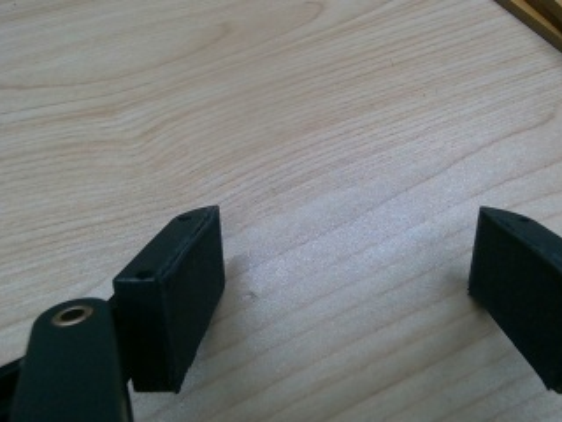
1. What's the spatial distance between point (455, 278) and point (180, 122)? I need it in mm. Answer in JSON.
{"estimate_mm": 104}
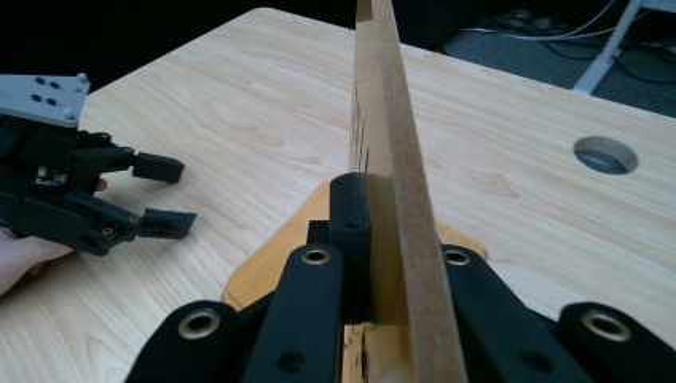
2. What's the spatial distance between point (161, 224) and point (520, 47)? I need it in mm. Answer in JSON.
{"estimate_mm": 1793}
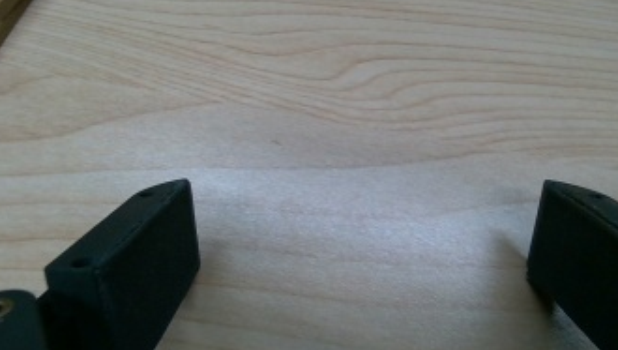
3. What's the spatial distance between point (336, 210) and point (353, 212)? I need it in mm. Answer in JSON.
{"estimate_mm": 4}
